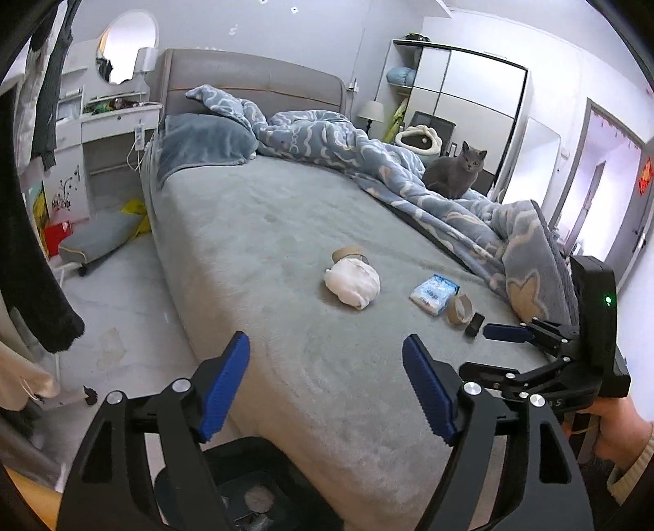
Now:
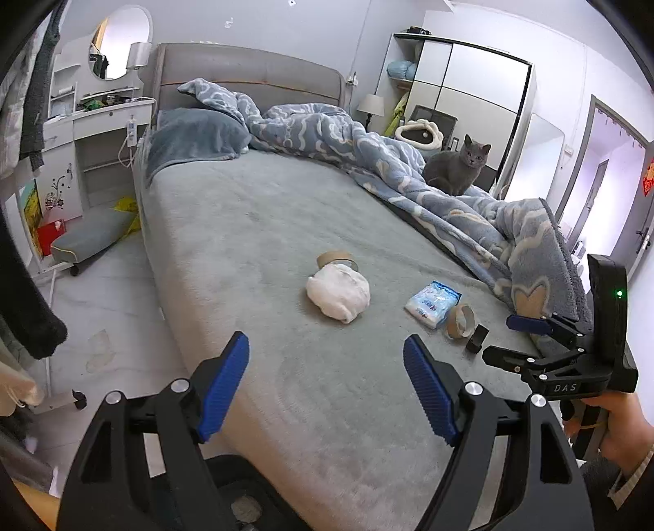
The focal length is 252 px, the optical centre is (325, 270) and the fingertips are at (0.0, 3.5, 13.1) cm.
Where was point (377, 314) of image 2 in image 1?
[386, 302]
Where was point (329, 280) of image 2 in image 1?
[345, 271]
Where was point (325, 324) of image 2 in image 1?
[341, 309]
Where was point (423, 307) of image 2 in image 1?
[426, 296]
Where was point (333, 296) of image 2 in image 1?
[349, 285]
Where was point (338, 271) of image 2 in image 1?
[352, 264]
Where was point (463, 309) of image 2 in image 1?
[461, 298]
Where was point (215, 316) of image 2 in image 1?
[242, 304]
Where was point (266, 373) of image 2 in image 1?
[293, 351]
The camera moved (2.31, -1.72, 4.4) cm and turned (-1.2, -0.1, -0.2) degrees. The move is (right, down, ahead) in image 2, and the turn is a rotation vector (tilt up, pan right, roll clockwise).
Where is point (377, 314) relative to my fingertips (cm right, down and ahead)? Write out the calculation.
Same point in image 1: (386, 302)
Lens distortion: small
With the camera's turn undone = (386, 302) rotated by (1.2, 0.1, 0.2) degrees = (386, 297)
Disparity in y = 297 - 314 = -17 px
Pixels from centre = 297 - 270 = 27 px
Depth = (focal length × move down - pixels from centre × move ahead) / disparity = (252 × (-1.72) - 27 × 4.4) / (-17) = (-433.44 - 118.8) / (-17) = -552.24 / (-17) = 32.5 cm
Right of the camera ≈ 6.9 cm
Down from the camera ≈ 5.8 cm
From the fingertips = (right, down, depth) - fingertips = (6.9, 5.8, 32.5) - (0.0, 3.5, 13.1) = (6.9, 2.3, 19.4) cm
Is that point where the fingertips would close? no
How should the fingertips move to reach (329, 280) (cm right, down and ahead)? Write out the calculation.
Same point in image 1: (345, 271)
Lens distortion: small
With the camera's turn undone = (345, 271) rotated by (1.2, 0.1, 0.2) degrees = (345, 266)
Disparity in x = 345 - 329 = 16 px
Pixels from centre = 345 - 325 = 20 px
Depth = (focal length × move right - pixels from centre × move ahead) / disparity = (252 × 2.31 - 20 × 4.4) / 16 = (582.12 - 88) / 16 = 494.12 / 16 = 30.9 cm
Right of the camera = (x - centre x) × depth / focal length = (329 - 325) × 30.9 / 252 = 0.5 cm
Down from the camera = (y - centre y) × depth / focal length = (280 - 270) × 30.9 / 252 = 1.2 cm
From the fingertips = (right, down, depth) - fingertips = (0.5, 1.2, 30.9) - (0.0, 3.5, 13.1) = (0.5, -2.3, 17.8) cm
Is that point where the fingertips would close? no
